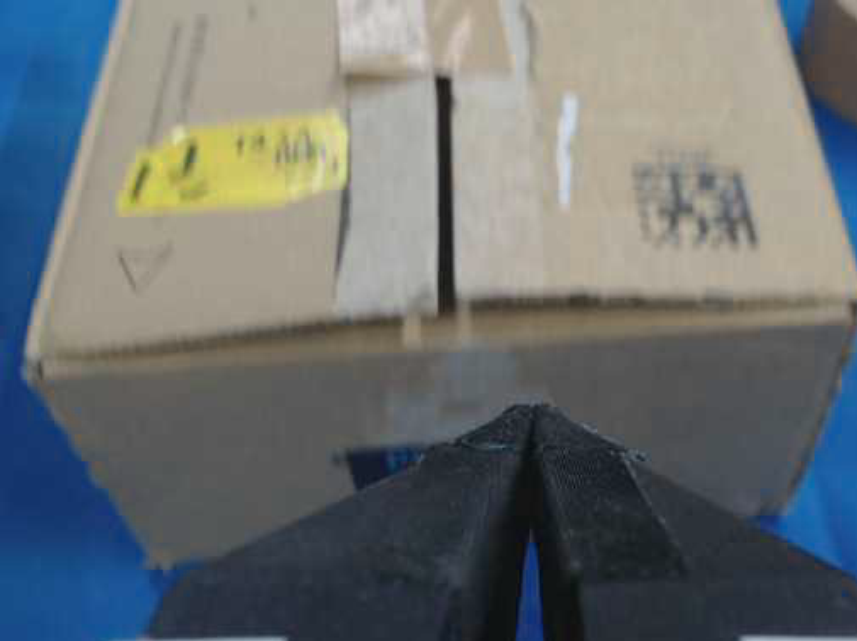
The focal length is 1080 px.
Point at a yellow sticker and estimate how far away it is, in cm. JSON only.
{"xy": [262, 161], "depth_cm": 28.4}
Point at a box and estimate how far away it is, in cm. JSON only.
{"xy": [598, 229], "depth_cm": 27.0}
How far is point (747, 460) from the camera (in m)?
0.307
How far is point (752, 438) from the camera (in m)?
0.298
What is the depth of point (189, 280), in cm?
25.9
